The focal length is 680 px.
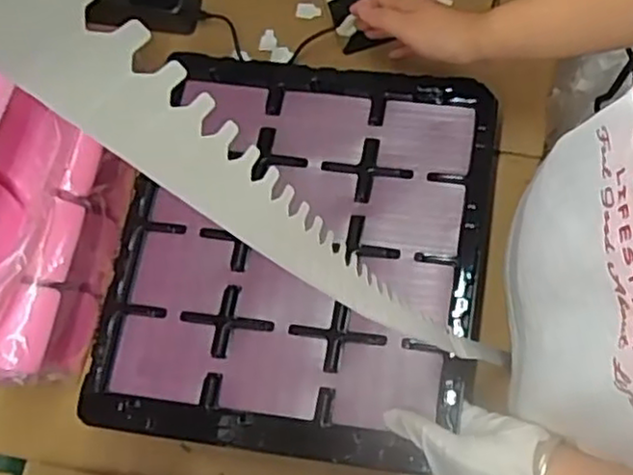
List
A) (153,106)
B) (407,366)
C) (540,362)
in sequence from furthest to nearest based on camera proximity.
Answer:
(407,366) → (540,362) → (153,106)

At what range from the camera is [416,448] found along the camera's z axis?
0.554 m

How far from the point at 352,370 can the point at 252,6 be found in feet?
1.437

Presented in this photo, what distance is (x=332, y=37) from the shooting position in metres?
0.738

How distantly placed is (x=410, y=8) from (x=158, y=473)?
49.5 cm

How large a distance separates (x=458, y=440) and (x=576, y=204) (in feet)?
0.733

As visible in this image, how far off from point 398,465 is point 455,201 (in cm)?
24.5

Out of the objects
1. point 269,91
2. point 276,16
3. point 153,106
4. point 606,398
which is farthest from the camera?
point 276,16

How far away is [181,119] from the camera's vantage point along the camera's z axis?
0.210 meters

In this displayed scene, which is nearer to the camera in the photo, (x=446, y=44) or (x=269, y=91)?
(x=446, y=44)

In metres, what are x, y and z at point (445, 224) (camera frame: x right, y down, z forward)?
(0.122, -0.012, 0.624)

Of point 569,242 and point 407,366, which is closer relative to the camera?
point 569,242

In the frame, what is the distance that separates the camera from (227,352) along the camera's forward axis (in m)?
0.629

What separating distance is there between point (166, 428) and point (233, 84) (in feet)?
1.103

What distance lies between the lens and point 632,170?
31.2cm

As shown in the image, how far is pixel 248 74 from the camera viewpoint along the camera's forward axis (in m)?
0.705

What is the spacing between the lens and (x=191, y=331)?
0.640 metres

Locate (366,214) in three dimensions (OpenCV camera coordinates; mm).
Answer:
(49, -21, 639)

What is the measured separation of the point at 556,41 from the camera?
0.542m

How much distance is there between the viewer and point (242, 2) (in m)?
0.792

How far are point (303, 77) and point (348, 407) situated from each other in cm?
33.0

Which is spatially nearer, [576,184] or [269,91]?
[576,184]

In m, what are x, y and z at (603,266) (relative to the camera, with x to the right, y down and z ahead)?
(0.157, 0.016, 0.351)
